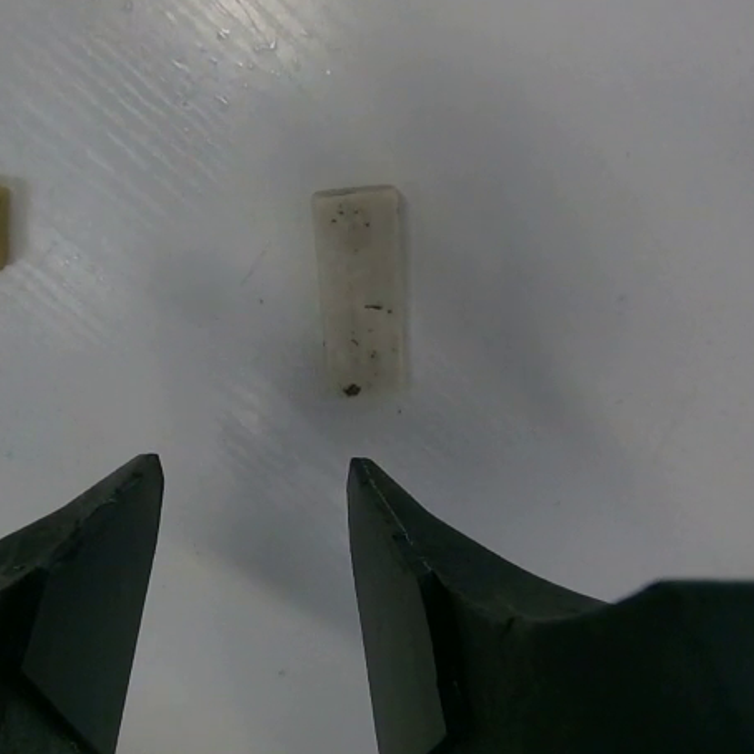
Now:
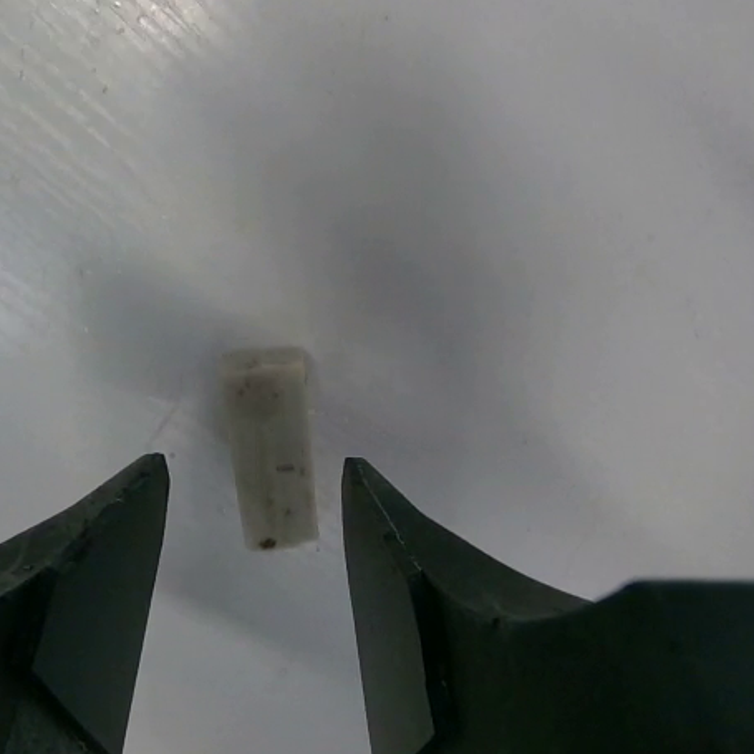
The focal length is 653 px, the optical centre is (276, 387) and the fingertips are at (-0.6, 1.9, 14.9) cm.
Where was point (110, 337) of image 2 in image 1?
[210, 169]
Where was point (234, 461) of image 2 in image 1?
[322, 297]
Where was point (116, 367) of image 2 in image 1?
[215, 200]
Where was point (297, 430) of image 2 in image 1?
[387, 264]
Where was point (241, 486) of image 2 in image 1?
[327, 325]
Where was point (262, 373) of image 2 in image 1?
[356, 200]
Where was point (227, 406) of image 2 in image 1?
[319, 236]
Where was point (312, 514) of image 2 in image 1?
[400, 359]
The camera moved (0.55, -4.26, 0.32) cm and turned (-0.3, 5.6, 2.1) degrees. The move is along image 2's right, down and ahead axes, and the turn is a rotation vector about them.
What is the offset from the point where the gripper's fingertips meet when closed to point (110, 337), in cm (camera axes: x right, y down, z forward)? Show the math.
In image 1: (210, 169)
Lens distortion: small
With the camera's turn undone = (210, 169) rotated by (0.3, -5.6, -2.1) degrees = (136, 166)
Disparity in y = 166 - 337 = -171 px
Pixels from centre = 166 - 387 = -221 px
Depth = (focal length * move down - pixels from centre * move ahead) / disparity = (653 * (-4.26) - (-221) * 0.32) / (-171) = (-2781.78 - (-70.72)) / (-171) = -2711.06 / (-171) = 15.9 cm
Right of the camera = (x - centre x) * depth / focal length = (110 - 276) * 15.9 / 653 = -4.0 cm
Down from the camera = (y - centre y) * depth / focal length = (337 - 387) * 15.9 / 653 = -1.2 cm
Offset = (right, down, depth) - fingertips = (-4.0, -1.2, 15.9) - (-0.6, 1.9, 14.9) = (-3.4, -3.1, 1.0) cm
Between the fingers? no
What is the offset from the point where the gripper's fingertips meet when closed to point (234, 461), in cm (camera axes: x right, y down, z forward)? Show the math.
In image 1: (322, 297)
Lens distortion: small
With the camera's turn undone = (322, 297) rotated by (0.3, -5.6, -2.1) degrees = (255, 293)
Disparity in y = 293 - 461 = -168 px
Pixels from centre = 293 - 387 = -94 px
Depth = (focal length * move down - pixels from centre * move ahead) / disparity = (653 * (-4.26) - (-94) * 0.32) / (-168) = (-2781.78 - (-30.08)) / (-168) = -2751.7 / (-168) = 16.4 cm
Right of the camera = (x - centre x) * depth / focal length = (234 - 276) * 16.4 / 653 = -1.1 cm
Down from the camera = (y - centre y) * depth / focal length = (461 - 387) * 16.4 / 653 = 1.9 cm
Offset = (right, down, depth) - fingertips = (-1.1, 1.9, 16.4) - (-0.6, 1.9, 14.9) = (-0.5, 0.0, 1.5) cm
Between the fingers? maybe
